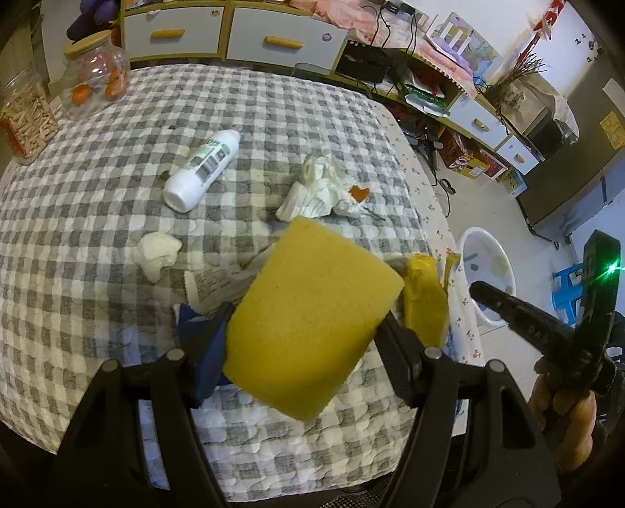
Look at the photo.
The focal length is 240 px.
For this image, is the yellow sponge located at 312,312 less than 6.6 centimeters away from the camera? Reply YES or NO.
NO.
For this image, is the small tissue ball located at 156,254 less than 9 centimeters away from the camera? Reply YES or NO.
NO.
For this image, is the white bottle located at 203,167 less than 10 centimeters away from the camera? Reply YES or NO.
NO.
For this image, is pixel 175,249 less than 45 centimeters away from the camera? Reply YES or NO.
YES.
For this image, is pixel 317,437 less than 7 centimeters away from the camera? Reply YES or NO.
NO.
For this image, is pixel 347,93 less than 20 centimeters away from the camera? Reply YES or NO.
NO.
